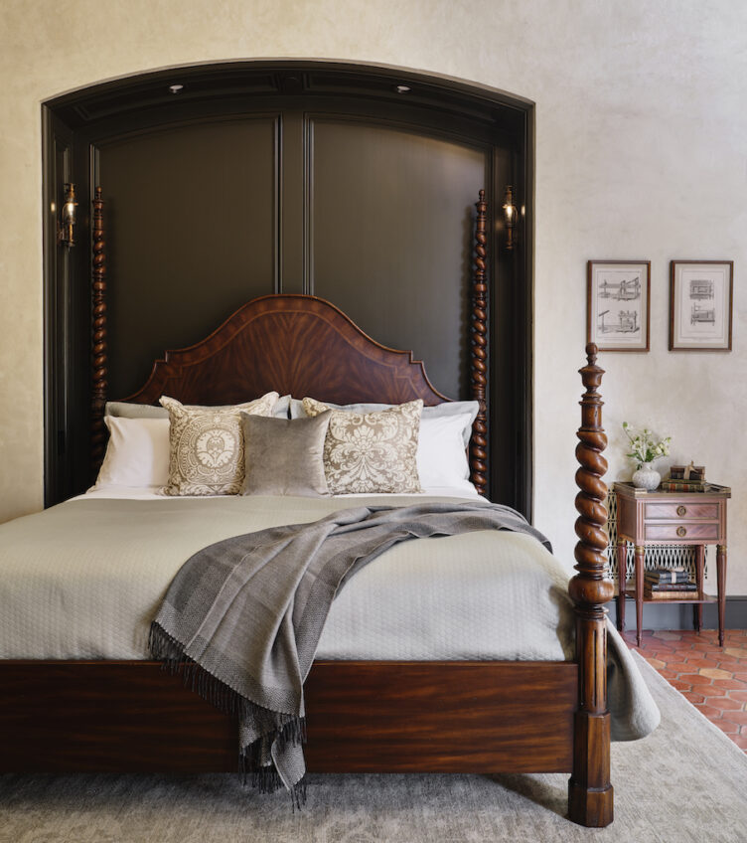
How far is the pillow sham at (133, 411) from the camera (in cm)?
386.3
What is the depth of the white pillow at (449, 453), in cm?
365.6
